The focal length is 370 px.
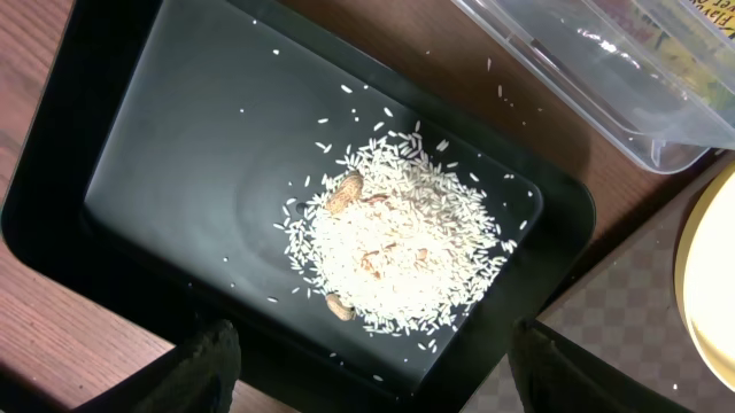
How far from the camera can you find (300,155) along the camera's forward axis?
0.220 metres

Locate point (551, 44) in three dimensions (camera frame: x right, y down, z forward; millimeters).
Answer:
(97, -87, 197)

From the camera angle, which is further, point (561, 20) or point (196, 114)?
point (196, 114)

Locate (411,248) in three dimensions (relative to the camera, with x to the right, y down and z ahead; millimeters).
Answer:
(24, 24, 219)

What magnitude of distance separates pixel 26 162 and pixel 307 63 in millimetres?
157

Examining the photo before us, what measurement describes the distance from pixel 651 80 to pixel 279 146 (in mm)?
205

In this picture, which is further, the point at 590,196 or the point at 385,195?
the point at 385,195

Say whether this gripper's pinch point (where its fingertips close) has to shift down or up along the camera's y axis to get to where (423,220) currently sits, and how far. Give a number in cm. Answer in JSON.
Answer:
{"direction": "up", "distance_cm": 2.6}

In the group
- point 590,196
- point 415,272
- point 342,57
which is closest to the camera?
point 590,196

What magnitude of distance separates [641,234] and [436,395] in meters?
0.157

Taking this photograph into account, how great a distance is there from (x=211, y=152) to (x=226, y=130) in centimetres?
1.6

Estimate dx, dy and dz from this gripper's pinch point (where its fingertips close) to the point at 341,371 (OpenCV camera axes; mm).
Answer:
(-18, 76, 153)

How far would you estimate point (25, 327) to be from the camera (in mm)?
260

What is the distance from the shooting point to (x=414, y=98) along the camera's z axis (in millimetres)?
203

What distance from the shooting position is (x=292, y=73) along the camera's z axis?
21.1 cm

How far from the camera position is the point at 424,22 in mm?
204

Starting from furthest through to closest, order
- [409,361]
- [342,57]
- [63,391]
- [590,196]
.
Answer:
[63,391]
[409,361]
[342,57]
[590,196]

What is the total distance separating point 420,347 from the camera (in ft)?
0.794

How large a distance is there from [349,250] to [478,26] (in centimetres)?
14.5

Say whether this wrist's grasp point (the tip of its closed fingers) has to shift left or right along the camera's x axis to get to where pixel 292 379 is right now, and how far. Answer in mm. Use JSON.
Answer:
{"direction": "left", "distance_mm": 46}

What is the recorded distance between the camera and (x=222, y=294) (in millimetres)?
242

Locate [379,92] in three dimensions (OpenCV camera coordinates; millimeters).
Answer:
(5, -65, 210)

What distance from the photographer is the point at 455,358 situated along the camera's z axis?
0.233 m

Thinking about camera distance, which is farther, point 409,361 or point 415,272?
point 409,361

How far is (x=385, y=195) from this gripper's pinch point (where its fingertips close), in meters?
0.129

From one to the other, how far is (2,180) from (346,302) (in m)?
0.233

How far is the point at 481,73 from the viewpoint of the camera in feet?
0.680
